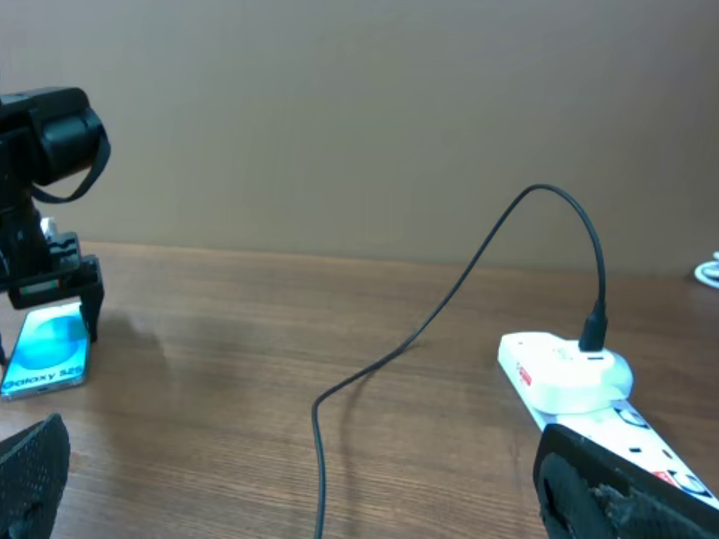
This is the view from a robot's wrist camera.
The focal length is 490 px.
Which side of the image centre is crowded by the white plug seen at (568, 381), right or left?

Right

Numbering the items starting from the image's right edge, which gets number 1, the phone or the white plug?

The white plug

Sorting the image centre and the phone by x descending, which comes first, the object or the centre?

The centre

